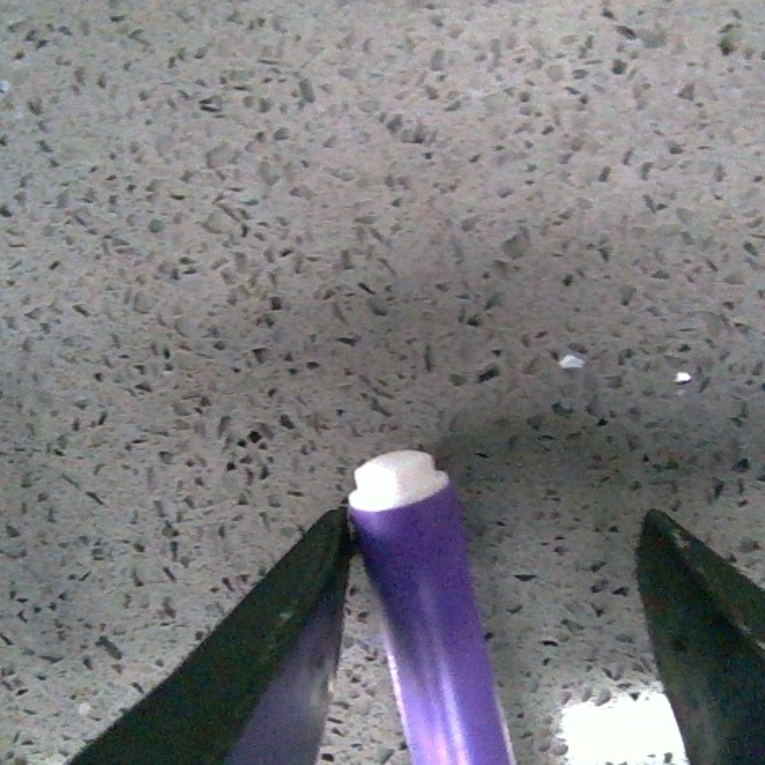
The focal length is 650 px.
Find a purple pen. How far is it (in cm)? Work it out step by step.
Location: (405, 510)
Opposite edges: (385, 631), (477, 609)
Size in the image = sqrt((477 - 385)**2 + (631 - 609)**2) = 95 px
Real size ~ 1.4 cm
Depth = focal length * real size / size in the image = 650 * 1.4 / 95 = 9.6 cm
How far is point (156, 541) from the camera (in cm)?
10.9
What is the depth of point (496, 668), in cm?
10.8
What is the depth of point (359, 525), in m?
0.09
